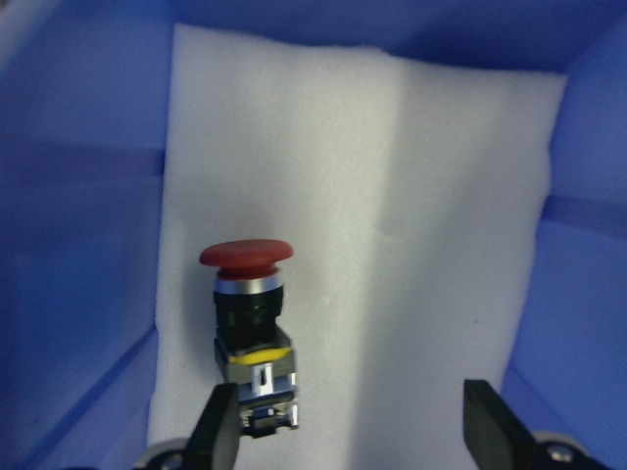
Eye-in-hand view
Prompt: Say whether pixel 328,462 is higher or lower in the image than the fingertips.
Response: Lower.

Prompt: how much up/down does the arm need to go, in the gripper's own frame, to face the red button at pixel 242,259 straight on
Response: 4.5 centimeters up.

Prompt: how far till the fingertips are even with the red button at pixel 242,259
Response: Around 2.7 centimeters.

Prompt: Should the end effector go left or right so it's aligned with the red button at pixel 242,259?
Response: Left.

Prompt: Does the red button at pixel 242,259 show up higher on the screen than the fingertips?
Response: Yes.

